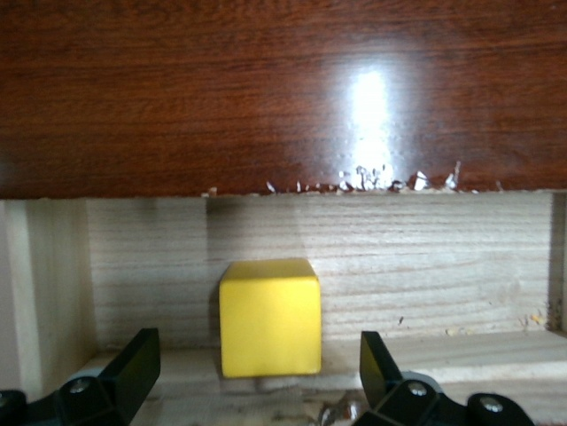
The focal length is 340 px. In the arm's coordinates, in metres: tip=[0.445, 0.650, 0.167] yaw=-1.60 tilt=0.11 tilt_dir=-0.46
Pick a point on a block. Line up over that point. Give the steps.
Block: at (269, 317)
Going straight down, the gripper lands at: (263, 336)
Offset right in the picture ≈ 0.003 m
Offset up in the picture ≈ 0.009 m
Picture right, in the arm's axes = (cos(yaw), sin(yaw)) = (cos(-1.60), sin(-1.60)) = (-0.029, -1.000)
Picture up, in the arm's axes = (-sin(yaw), cos(yaw)) = (1.000, -0.029)
Move = offset right × picture right + offset up × picture up = 0.003 × (-0.029, -1.000) + 0.009 × (1.000, -0.029) = (0.009, -0.003) m
New position = tip + move = (0.445, 0.650) + (0.009, -0.003) = (0.454, 0.647) m
Distance to move = √(0.009² + (-0.003)²) = 0.009 m
Lined up already (within 0.02 m)? 0.009 < 0.02, so yes
